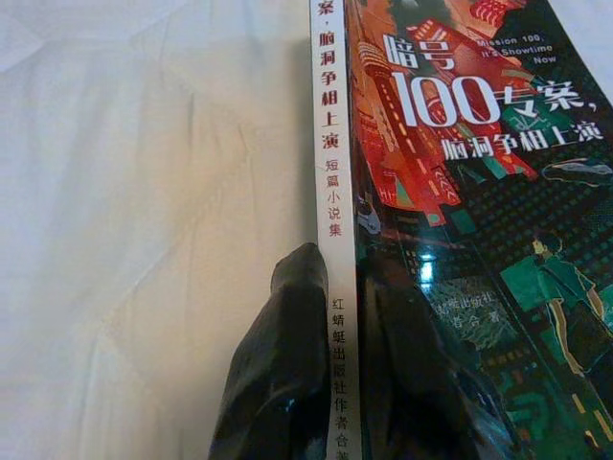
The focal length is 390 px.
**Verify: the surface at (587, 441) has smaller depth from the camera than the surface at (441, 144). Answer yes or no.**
yes

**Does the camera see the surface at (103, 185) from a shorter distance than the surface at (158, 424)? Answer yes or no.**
no

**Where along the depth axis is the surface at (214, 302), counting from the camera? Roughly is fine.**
about 126 mm

